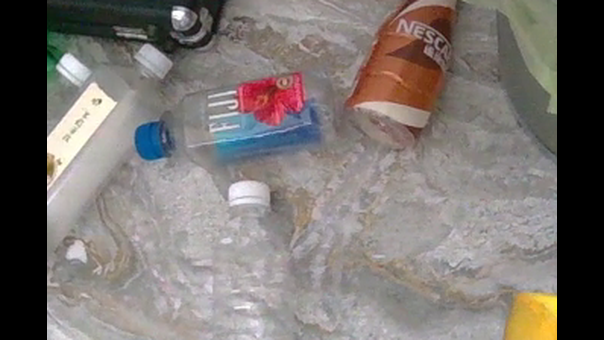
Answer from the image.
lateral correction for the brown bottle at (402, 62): right 4.1 inches
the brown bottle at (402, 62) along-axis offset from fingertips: 12.2 inches
